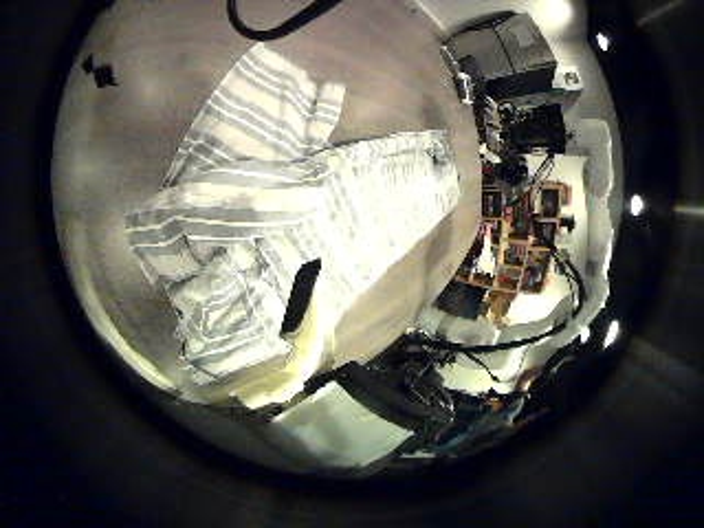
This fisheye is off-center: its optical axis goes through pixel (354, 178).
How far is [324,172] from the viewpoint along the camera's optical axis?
0.162 m

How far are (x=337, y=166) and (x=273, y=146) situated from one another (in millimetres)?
79

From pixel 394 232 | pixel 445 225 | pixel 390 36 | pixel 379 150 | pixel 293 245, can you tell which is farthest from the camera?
pixel 445 225

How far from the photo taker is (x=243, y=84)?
0.155 meters

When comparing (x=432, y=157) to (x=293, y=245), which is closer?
(x=293, y=245)

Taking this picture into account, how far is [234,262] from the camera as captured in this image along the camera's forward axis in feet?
0.455

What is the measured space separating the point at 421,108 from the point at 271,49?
369 mm

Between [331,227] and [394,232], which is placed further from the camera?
[394,232]

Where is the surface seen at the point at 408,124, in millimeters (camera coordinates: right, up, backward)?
(121, 122, -358)

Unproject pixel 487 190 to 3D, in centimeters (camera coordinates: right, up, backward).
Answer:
(176.9, -16.4, -184.4)

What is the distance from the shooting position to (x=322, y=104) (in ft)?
0.657

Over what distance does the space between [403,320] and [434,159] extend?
1.390ft

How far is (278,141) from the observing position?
18.3cm

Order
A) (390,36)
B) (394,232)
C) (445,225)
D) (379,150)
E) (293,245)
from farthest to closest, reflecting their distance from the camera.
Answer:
1. (445,225)
2. (390,36)
3. (394,232)
4. (379,150)
5. (293,245)

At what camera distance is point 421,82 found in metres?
0.423

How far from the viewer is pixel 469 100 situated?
0.640m

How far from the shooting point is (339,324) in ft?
0.735

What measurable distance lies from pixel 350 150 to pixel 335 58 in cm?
18.4

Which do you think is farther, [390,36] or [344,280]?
[390,36]

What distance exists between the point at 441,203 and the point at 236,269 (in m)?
0.456

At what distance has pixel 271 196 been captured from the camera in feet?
0.427

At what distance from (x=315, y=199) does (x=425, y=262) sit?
379mm

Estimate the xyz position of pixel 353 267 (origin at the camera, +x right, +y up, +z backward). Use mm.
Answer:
(-2, -126, -217)
